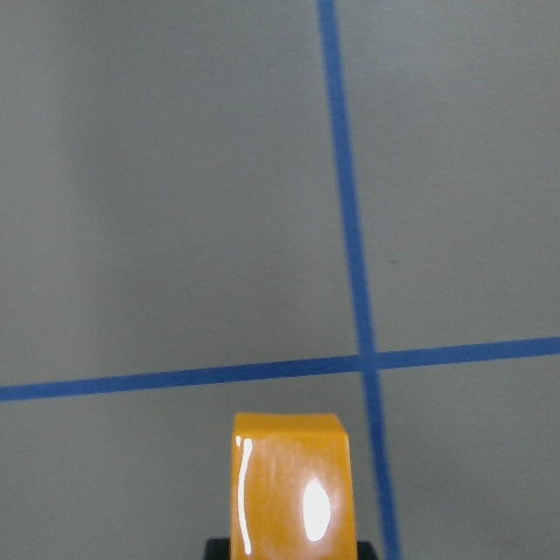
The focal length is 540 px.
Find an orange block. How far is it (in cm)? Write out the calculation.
Position in the image: (292, 481)
Edge pixels: (231, 486), (351, 486)
Size in the image = 351 − 231 = 120 px
True size ≈ 3.0 cm
Distance from the camera = focal length × true size / size in the image = 540 × 3.0 / 120 = 13.5 cm
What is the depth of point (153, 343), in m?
0.34
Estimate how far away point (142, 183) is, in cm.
33.0
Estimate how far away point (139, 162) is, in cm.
33.0
